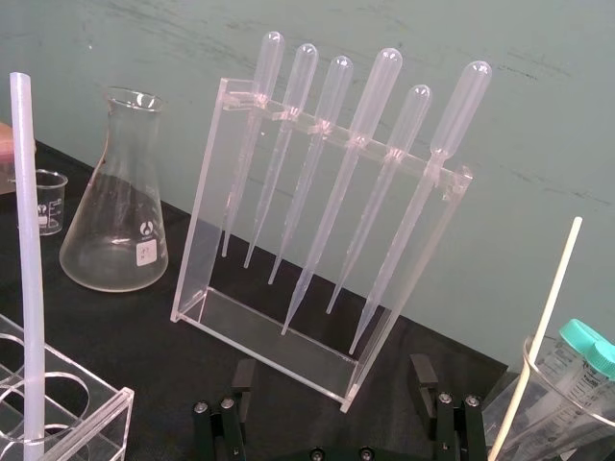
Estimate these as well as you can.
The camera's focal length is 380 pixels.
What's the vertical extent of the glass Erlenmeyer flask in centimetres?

15.1

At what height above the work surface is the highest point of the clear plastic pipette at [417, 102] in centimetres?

22.1

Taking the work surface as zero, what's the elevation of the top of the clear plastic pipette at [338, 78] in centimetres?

22.2

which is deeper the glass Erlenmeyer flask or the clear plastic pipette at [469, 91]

glass Erlenmeyer flask

